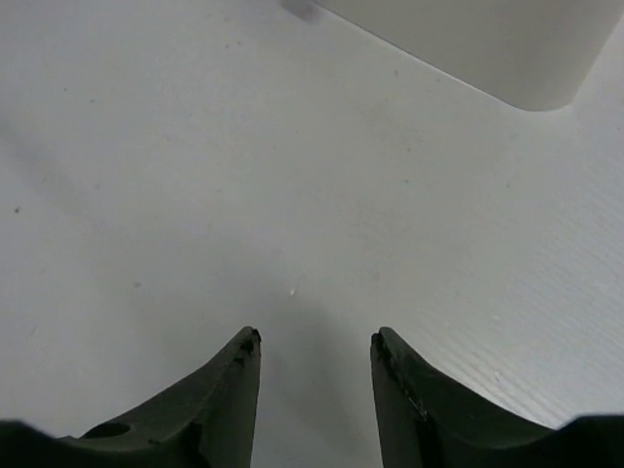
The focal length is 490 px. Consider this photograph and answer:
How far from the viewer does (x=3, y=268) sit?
0.253 m

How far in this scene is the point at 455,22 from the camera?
0.779 feet

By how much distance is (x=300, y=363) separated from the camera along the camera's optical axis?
0.212 metres

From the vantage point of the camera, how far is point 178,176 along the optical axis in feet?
0.832

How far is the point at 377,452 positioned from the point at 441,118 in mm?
157

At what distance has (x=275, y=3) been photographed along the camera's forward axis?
0.279 m

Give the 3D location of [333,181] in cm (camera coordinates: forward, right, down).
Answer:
(23.8, 1.1, -2.5)

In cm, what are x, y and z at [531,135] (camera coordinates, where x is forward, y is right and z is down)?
(22.8, 10.3, -4.6)

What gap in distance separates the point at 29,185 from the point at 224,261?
0.123 m

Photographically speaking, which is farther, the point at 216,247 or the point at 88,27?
the point at 88,27

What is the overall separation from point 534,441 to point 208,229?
214 mm

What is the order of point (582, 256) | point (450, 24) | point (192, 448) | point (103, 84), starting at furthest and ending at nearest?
point (103, 84)
point (450, 24)
point (582, 256)
point (192, 448)

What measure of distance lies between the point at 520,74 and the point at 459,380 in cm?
14.8

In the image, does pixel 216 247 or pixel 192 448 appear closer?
pixel 192 448

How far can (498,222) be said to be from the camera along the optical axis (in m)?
0.217

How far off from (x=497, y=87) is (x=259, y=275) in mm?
147

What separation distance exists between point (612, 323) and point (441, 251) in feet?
0.247

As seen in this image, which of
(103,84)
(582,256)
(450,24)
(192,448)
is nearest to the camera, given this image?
(192,448)

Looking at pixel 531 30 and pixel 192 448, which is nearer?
pixel 192 448

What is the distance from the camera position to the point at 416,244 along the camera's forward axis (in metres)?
0.221

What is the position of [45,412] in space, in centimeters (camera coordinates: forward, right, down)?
(22.4, -12.5, 8.4)

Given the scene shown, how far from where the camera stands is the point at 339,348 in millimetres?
211

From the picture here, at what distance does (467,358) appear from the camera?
201mm
